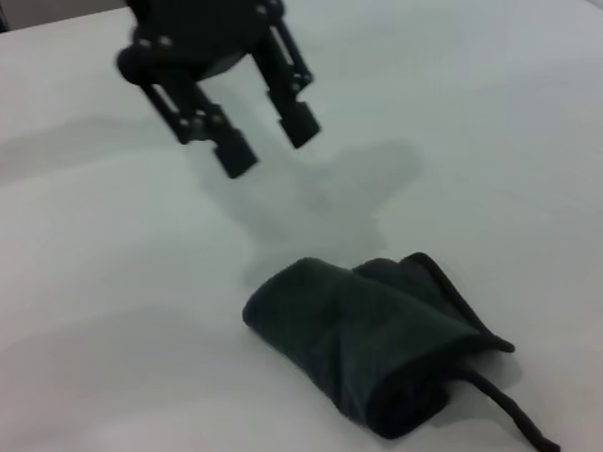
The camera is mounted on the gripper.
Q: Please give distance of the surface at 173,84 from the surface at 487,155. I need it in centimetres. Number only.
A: 25.6
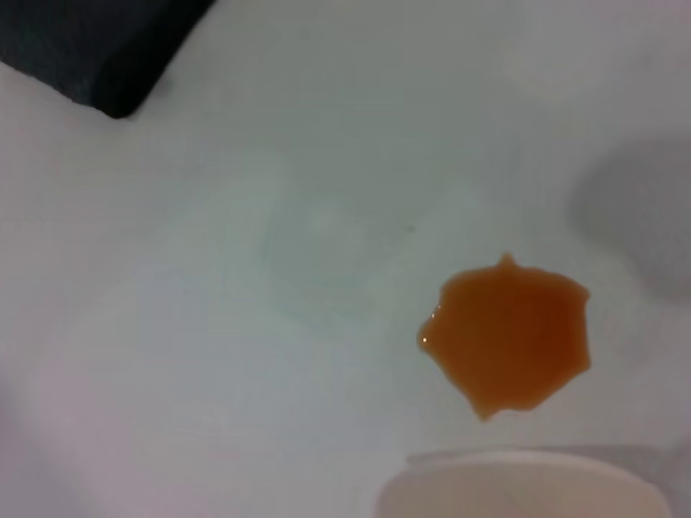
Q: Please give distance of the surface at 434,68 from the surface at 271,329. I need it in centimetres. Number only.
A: 10.5
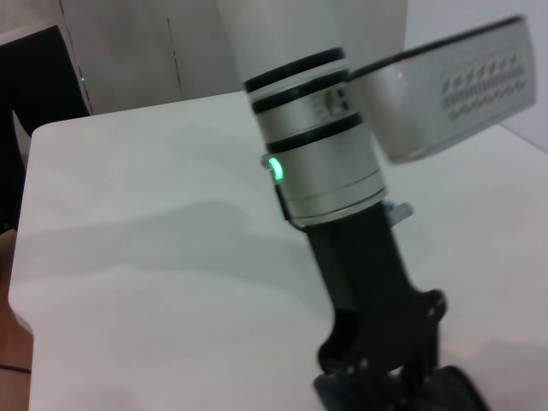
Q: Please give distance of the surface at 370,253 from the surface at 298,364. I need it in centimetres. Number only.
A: 14.6
